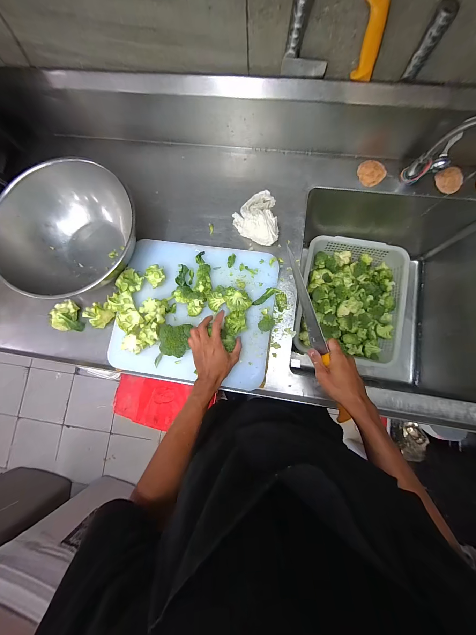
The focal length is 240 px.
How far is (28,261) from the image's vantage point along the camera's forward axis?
0.583 metres

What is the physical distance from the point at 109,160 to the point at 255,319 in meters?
0.655

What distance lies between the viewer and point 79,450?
142.7 cm

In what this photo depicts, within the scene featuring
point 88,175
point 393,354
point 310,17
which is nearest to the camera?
point 310,17

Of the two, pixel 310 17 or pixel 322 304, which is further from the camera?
pixel 322 304

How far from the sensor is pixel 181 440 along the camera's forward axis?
42.9cm

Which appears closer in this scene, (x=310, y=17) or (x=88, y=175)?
(x=310, y=17)

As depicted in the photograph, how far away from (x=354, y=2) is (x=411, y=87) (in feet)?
0.687

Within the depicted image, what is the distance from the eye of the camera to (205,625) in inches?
6.19

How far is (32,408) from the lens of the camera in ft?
5.113

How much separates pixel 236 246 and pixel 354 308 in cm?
46.7

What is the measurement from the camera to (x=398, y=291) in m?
0.852

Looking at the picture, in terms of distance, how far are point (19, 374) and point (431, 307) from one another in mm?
2278

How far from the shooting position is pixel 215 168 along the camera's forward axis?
690 mm

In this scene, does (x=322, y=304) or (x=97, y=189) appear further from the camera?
(x=322, y=304)

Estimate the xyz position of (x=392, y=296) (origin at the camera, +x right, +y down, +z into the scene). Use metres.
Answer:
(0.551, -0.076, 0.855)

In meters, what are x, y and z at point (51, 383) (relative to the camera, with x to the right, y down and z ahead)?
(-1.253, 0.441, 1.609)

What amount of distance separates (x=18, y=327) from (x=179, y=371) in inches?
20.60

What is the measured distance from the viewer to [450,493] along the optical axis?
928mm

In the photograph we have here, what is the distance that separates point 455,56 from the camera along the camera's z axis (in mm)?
458

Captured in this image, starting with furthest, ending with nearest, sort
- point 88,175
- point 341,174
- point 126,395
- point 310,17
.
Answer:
point 126,395 → point 341,174 → point 88,175 → point 310,17

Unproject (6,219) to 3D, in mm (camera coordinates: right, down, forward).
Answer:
(-539, -227, 559)

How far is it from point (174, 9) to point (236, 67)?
5.67 inches
